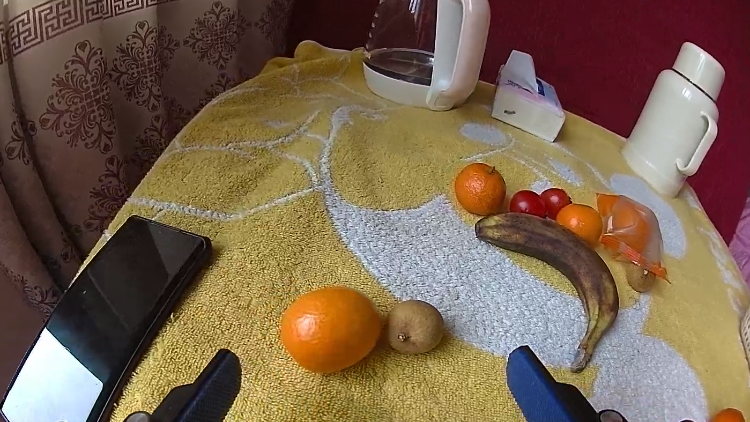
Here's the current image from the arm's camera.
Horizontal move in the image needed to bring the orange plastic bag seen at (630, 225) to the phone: left.
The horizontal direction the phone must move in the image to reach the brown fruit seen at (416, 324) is right.
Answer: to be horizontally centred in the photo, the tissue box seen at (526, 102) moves left.
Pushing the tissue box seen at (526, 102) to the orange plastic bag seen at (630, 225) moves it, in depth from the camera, closer
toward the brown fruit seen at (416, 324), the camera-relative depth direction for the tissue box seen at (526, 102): closer
